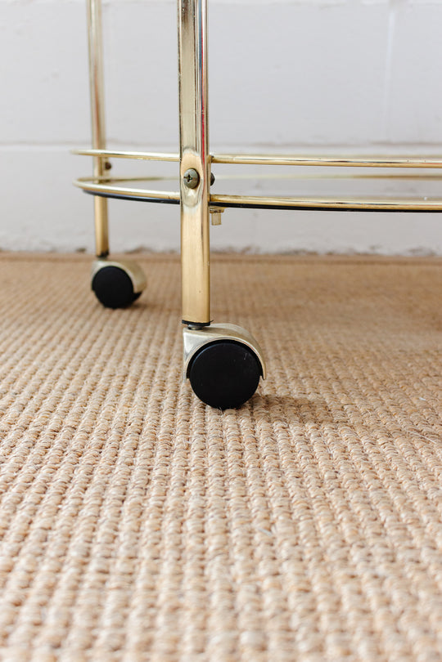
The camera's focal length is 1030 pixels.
Question: How far does the camera sit from the chrome caster housing at column 223, row 364, in mm?
Answer: 685

Question: The spot at column 62, row 437 is how far from the camera, in mm?
Answer: 656

Question: Hey, which is nearer the camera, the spot at column 387, row 417 or the spot at column 142, row 496?
Answer: spot at column 142, row 496

Question: How far is it from the chrome caster housing at column 223, row 364 over to the spot at column 106, row 512, in mm?
Answer: 151

Question: Distance from the spot at column 142, row 496 to the spot at column 387, row 417, in mm?
Answer: 193

